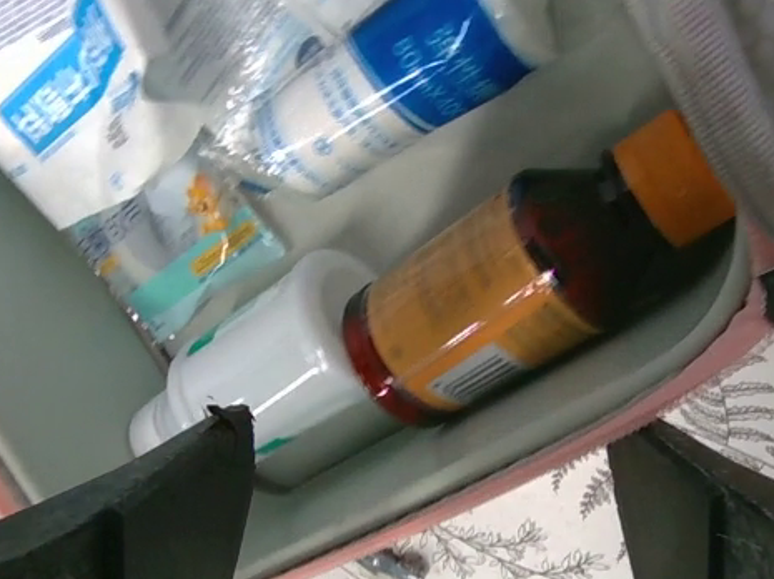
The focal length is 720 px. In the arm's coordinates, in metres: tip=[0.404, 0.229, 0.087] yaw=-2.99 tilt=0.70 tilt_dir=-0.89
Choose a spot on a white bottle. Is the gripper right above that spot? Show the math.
White bottle: at (268, 363)
Going straight down, the gripper lands at: (485, 370)
Error right in the image ≈ -0.064 m
Error up in the image ≈ -0.005 m
Image right, in the arm's axes = (cos(yaw), sin(yaw)) = (cos(-2.99), sin(-2.99)) = (-0.989, -0.151)
Image up, in the arm's axes = (-sin(yaw), cos(yaw)) = (0.151, -0.989)
Move = error right × image right + error up × image up = -0.064 × (-0.989, -0.151) + (-0.005) × (0.151, -0.989) = (0.063, 0.015) m
Goal = tip + move = (0.404, 0.229) + (0.063, 0.015) = (0.467, 0.244) m
Distance to move = √(0.063² + 0.015²) = 0.065 m
Lined up (within 0.02 m)? 0.065 ≥ 0.02, so no
